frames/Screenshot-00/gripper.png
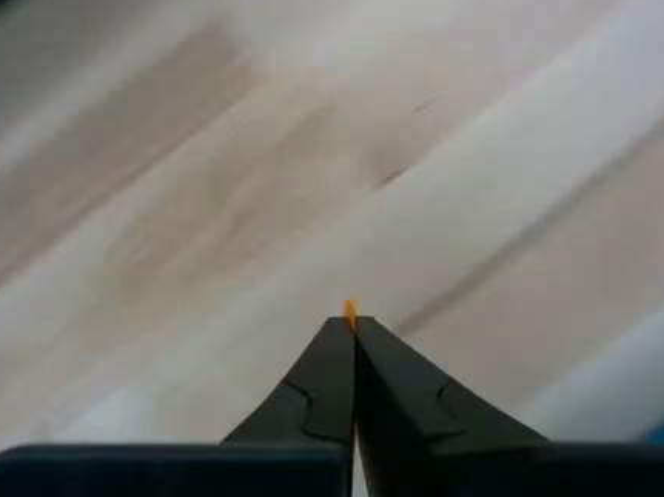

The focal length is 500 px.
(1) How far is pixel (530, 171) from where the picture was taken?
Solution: About 14.5 centimetres
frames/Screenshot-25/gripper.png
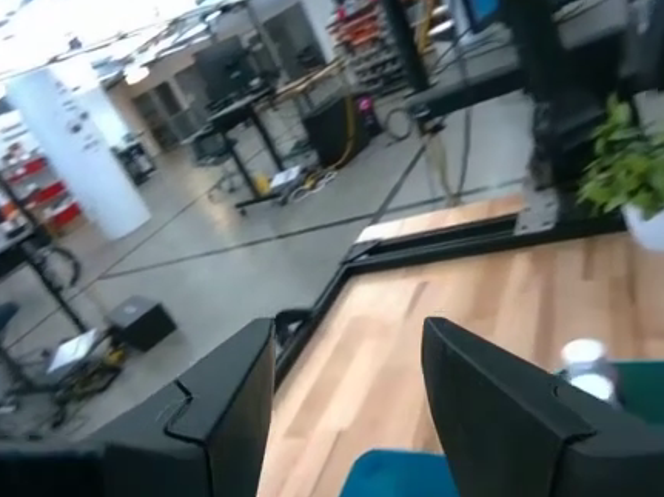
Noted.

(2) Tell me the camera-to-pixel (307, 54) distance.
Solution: About 580.0 centimetres
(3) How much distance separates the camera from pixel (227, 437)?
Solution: About 6.5 centimetres
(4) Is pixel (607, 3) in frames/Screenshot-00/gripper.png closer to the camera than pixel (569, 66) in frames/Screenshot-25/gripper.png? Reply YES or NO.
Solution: YES
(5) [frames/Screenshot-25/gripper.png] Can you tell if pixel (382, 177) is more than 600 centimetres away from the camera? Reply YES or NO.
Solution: NO
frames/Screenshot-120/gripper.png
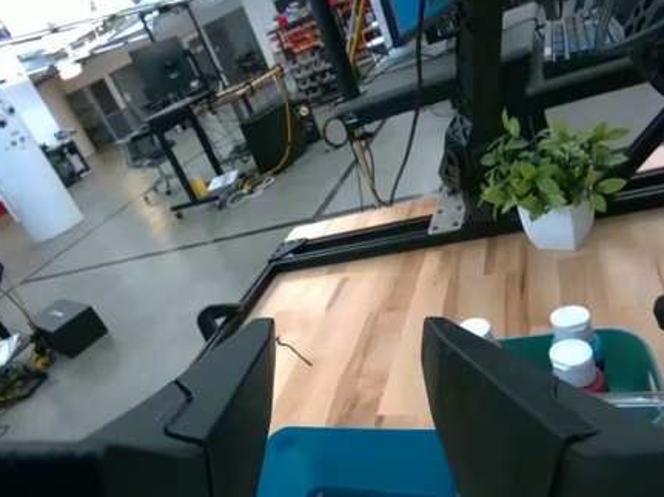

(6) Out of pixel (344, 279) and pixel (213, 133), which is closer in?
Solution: Pixel (344, 279)
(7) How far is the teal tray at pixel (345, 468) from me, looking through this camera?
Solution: About 43.0 centimetres
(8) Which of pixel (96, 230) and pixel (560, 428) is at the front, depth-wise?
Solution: Pixel (560, 428)
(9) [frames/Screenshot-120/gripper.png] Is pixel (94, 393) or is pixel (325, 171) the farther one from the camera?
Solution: Pixel (325, 171)
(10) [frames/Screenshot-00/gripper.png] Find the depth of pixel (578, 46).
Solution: About 13.9 centimetres
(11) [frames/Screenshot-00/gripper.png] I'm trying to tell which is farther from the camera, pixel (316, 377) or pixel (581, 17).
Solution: Pixel (581, 17)
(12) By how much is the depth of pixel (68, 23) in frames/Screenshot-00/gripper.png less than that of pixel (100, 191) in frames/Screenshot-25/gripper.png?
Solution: 488.7 centimetres
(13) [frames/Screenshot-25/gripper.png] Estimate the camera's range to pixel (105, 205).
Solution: About 505.6 centimetres
